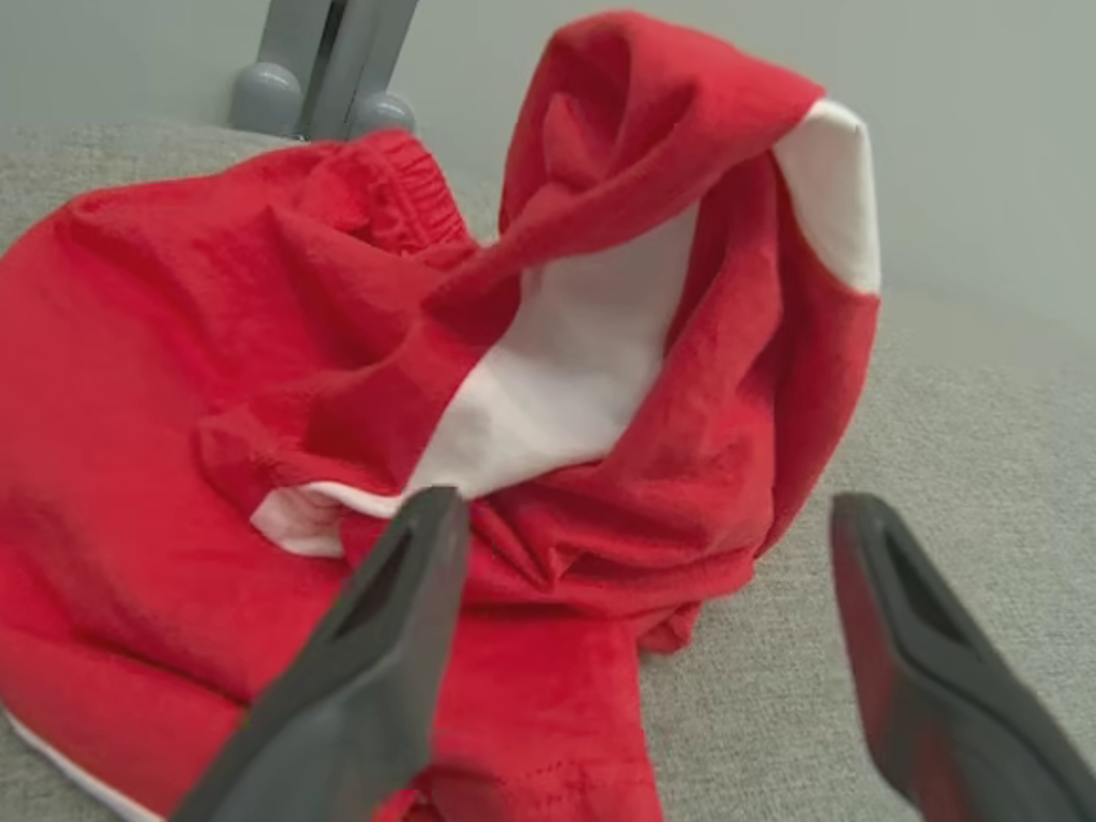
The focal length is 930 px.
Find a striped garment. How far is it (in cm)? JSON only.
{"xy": [161, 518], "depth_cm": 17.8}
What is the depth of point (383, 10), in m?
0.553
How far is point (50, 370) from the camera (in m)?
0.195
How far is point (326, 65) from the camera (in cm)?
57.2
